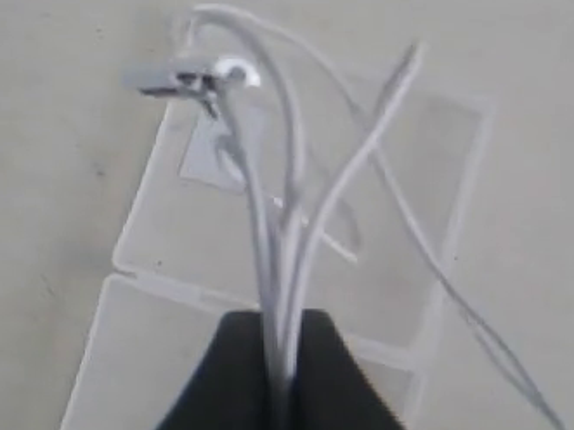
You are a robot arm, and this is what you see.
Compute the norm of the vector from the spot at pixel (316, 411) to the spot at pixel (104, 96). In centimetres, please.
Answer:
23.7
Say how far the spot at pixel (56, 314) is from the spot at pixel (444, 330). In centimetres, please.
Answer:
13.4
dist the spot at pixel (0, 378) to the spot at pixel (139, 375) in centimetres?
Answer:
4.8
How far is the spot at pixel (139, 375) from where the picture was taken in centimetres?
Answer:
29.8
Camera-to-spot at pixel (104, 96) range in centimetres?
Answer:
30.9
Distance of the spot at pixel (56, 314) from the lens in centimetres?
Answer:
30.1
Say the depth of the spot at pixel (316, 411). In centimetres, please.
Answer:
9.1
